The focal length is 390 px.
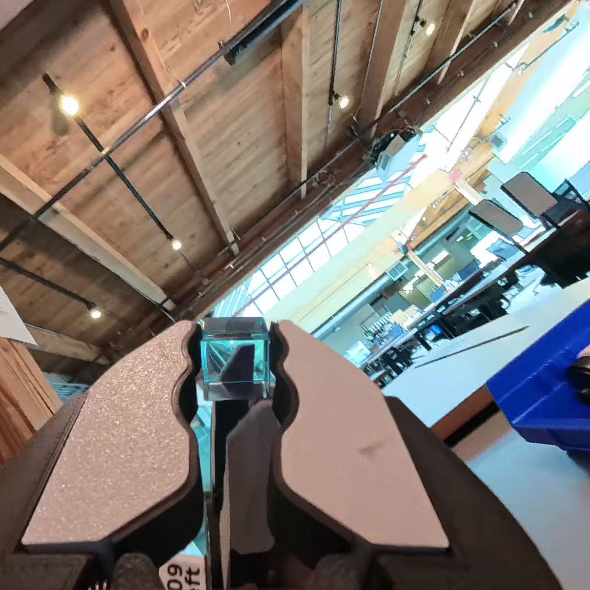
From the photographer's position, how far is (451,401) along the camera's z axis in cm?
77.8

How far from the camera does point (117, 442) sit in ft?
0.237

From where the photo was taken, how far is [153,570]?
51 mm

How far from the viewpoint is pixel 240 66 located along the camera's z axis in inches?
144.93

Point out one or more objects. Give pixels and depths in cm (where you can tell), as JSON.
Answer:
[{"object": "pale table", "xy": [578, 540], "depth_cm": 32.2}, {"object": "clear cube", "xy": [235, 358]}]

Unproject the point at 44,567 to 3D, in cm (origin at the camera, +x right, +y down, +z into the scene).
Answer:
(-3.8, 4.1, 4.9)

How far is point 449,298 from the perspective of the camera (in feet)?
15.454

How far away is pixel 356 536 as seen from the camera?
61 millimetres

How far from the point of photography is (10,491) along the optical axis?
59mm

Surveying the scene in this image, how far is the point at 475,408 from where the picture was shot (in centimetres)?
72.8
